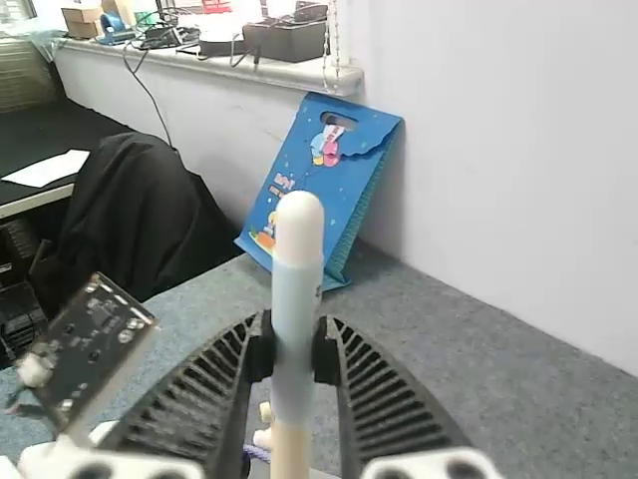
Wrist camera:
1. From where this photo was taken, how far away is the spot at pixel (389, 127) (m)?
Maybe 0.576 metres.
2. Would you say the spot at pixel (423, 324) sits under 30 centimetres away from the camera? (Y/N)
N.
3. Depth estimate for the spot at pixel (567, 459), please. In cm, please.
It's 38.7 centimetres away.
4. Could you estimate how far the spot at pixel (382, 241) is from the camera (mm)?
That's 714 millimetres.
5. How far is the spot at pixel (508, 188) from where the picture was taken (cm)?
About 50.9 centimetres from the camera.
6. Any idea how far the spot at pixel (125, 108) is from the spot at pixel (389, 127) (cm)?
My estimate is 110.8 centimetres.
